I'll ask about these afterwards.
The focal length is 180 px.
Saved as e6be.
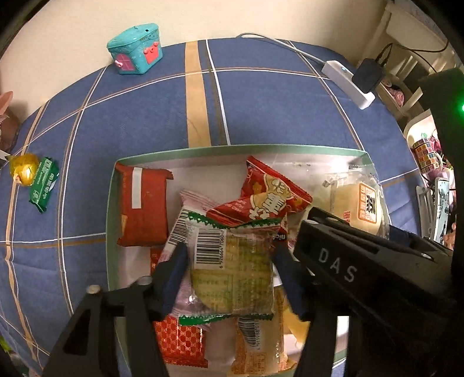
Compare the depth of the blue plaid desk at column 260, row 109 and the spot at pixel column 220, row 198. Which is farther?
The blue plaid desk at column 260, row 109 is further away.
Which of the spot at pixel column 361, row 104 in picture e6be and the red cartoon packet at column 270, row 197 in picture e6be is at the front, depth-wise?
The nearer one is the red cartoon packet at column 270, row 197 in picture e6be.
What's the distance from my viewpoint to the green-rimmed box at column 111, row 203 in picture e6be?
The camera is 14.1 cm from the green-rimmed box at column 111, row 203 in picture e6be.
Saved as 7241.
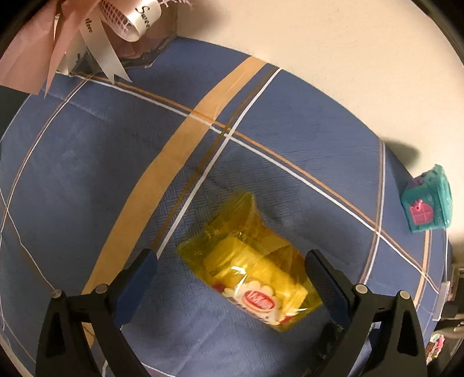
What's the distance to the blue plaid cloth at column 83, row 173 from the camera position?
The camera is 12.8 cm from the blue plaid cloth at column 83, row 173.
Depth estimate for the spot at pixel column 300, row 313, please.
That's 9.0 cm.
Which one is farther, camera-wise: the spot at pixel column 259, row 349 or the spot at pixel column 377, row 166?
That's the spot at pixel column 377, row 166.
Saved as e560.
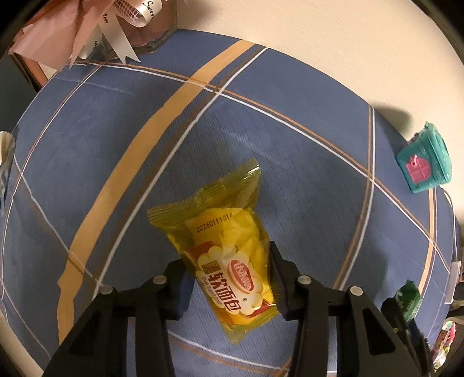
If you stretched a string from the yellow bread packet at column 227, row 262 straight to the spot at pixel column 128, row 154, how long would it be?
Approximately 13.3 cm.
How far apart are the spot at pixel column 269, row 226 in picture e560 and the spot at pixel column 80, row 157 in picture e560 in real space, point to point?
Straight line: 20.3 cm.
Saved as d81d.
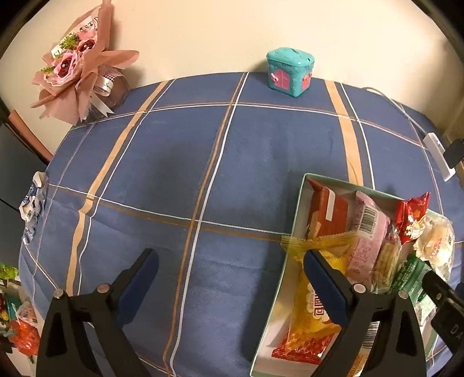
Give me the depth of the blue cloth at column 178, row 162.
I'd estimate 26.6 cm.
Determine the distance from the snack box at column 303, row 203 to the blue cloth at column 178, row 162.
Looks like 18.8 cm.
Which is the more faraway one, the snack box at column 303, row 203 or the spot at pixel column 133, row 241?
It's the spot at pixel column 133, row 241.
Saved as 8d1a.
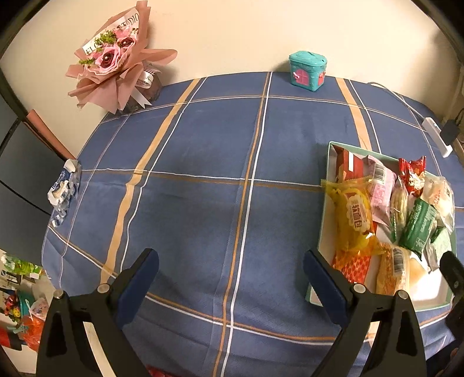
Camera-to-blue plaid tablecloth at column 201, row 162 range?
The camera is 31.2 cm from the blue plaid tablecloth at column 201, row 162.
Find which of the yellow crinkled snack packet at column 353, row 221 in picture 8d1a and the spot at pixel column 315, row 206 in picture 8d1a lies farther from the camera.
The spot at pixel column 315, row 206 in picture 8d1a is deeper.
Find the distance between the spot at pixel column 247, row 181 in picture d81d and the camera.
Depth: 23.3 cm.
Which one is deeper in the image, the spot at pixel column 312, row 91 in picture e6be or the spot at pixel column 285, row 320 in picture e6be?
The spot at pixel column 312, row 91 in picture e6be is more distant.
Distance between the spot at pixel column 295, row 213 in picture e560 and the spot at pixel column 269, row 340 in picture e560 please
I'd say 11.2 cm.
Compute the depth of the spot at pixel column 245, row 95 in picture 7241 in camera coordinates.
Maybe 17.9 cm.
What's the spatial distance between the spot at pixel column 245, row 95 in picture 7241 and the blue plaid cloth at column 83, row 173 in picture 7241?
Roughly 18.3 cm in a straight line.
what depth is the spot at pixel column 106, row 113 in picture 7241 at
That's 14.9 cm.
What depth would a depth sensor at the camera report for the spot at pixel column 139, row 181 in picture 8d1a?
I'd estimate 32.3 cm.
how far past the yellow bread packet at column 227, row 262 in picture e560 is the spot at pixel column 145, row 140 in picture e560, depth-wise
Just about 7.2 cm.
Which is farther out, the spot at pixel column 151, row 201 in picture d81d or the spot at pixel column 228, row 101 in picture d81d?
I think the spot at pixel column 228, row 101 in picture d81d.
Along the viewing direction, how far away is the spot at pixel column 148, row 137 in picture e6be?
19.8 cm, roughly.
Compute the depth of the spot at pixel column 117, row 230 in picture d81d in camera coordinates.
Close to 22.5 cm.
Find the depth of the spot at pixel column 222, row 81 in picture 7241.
It's 18.2 cm away.
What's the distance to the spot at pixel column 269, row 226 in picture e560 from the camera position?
It's roughly 13.8 cm from the lens.
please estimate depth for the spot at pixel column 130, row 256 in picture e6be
Estimated at 15.0 cm.
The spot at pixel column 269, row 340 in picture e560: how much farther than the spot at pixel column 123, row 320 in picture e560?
The spot at pixel column 269, row 340 in picture e560 sits 5.4 cm further back.
